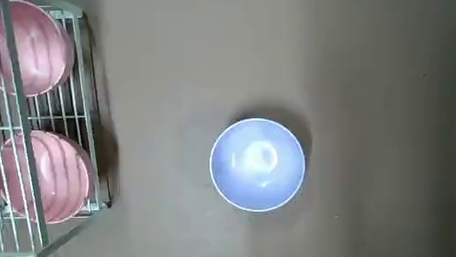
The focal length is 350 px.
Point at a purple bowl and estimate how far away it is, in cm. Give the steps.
Position in the image: (256, 165)
Edge pixels: (209, 165), (305, 165)
Span in the image = 305 - 209 = 96 px
Actual span: about 14.0 cm
Distance from the camera = focal length * actual span / span in the image = 350 * 14.0 / 96 = 51.0 cm
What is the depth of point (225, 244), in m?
0.565
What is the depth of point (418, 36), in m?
0.494
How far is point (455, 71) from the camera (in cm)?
50.3
